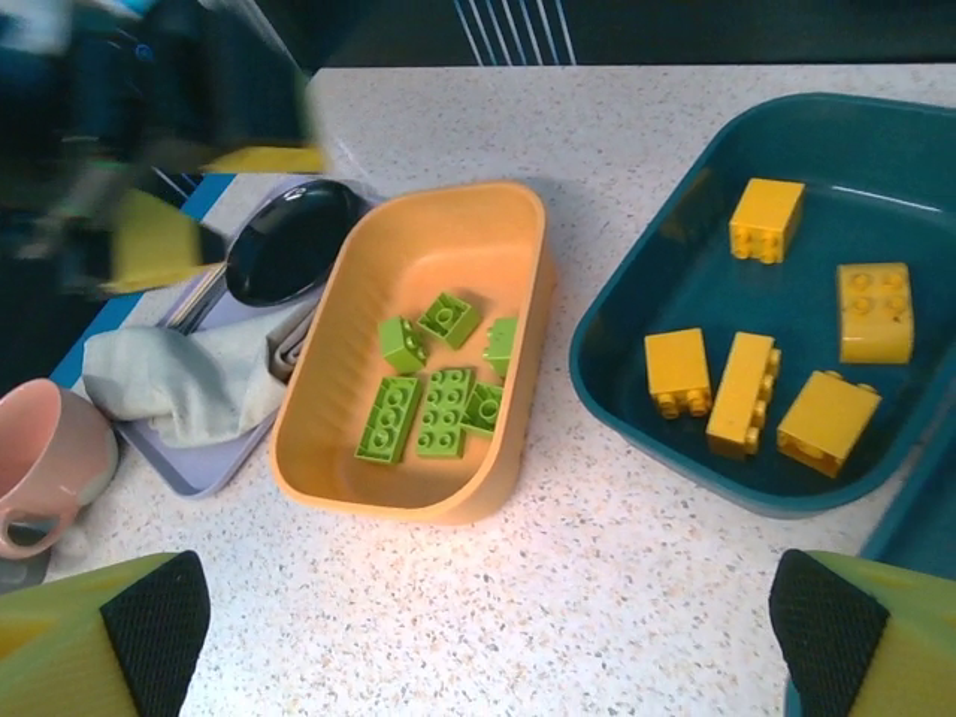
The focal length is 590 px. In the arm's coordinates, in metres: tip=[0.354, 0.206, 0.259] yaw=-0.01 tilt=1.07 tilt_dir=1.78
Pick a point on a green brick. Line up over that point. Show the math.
Green brick: pixel (399, 392)
Spot straight below the gripper: (669, 686)
Error right in the image ~ -0.156 m
Error up in the image ~ 0.190 m
Image right, in the arm's axes = (cos(yaw), sin(yaw)) = (cos(-0.01), sin(-0.01)) = (1.000, -0.010)
Image up, in the arm's axes = (-sin(yaw), cos(yaw)) = (0.010, 1.000)
Move = error right * image right + error up * image up = -0.156 * (1.000, -0.010) + 0.190 * (0.010, 1.000) = (-0.154, 0.192) m
New position = tip + move = (0.354, 0.206) + (-0.154, 0.192) = (0.200, 0.398) m
Distance to move = sqrt((-0.154)**2 + 0.192**2) = 0.246 m
Already lined up (within 0.02 m)? 0.246 >= 0.02, so no
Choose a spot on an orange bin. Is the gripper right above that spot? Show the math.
Orange bin: pixel (469, 242)
Spot straight below the gripper: (669, 686)
Error right in the image ~ -0.100 m
Error up in the image ~ 0.313 m
Image right, in the arm's axes = (cos(yaw), sin(yaw)) = (cos(-0.01), sin(-0.01)) = (1.000, -0.010)
Image up, in the arm's axes = (-sin(yaw), cos(yaw)) = (0.010, 1.000)
Move = error right * image right + error up * image up = -0.100 * (1.000, -0.010) + 0.313 * (0.010, 1.000) = (-0.097, 0.314) m
New position = tip + move = (0.354, 0.206) + (-0.097, 0.314) = (0.257, 0.520) m
Distance to move = sqrt((-0.097)**2 + 0.314**2) = 0.329 m
Lined up (within 0.02 m)? 0.329 >= 0.02, so no
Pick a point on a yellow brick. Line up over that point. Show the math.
Yellow brick: pixel (874, 290)
Spot straight below the gripper: (669, 686)
Error right in the image ~ 0.146 m
Error up in the image ~ 0.187 m
Image right, in the arm's axes = (cos(yaw), sin(yaw)) = (cos(-0.01), sin(-0.01)) = (1.000, -0.010)
Image up, in the arm's axes = (-sin(yaw), cos(yaw)) = (0.010, 1.000)
Move = error right * image right + error up * image up = 0.146 * (1.000, -0.010) + 0.187 * (0.010, 1.000) = (0.148, 0.186) m
New position = tip + move = (0.354, 0.206) + (0.148, 0.186) = (0.502, 0.392) m
Distance to move = sqrt(0.148**2 + 0.186**2) = 0.238 m
Already lined up (within 0.02 m)? 0.238 >= 0.02, so no
